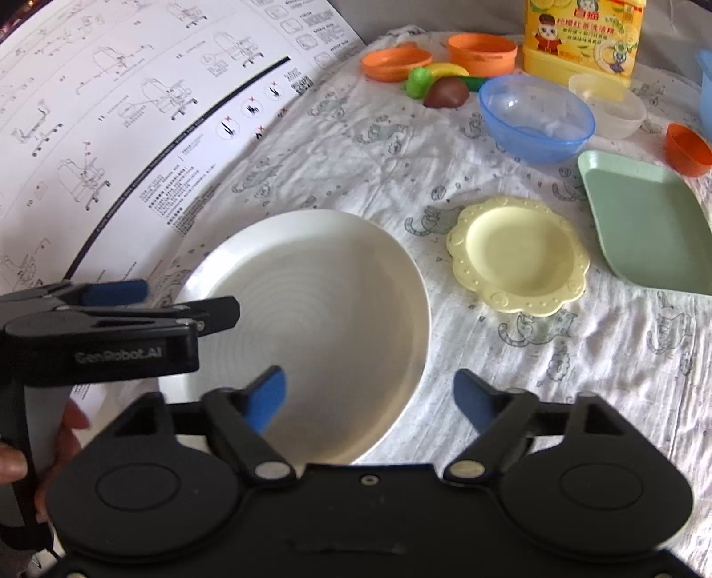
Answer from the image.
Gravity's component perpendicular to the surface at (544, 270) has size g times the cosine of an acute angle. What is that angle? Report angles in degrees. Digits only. 6
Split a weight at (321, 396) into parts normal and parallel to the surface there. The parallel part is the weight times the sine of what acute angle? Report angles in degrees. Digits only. 19
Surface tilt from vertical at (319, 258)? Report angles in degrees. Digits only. 77
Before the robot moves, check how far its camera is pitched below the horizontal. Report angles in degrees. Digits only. 57
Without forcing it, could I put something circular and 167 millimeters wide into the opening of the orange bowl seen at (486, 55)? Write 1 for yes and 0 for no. 0
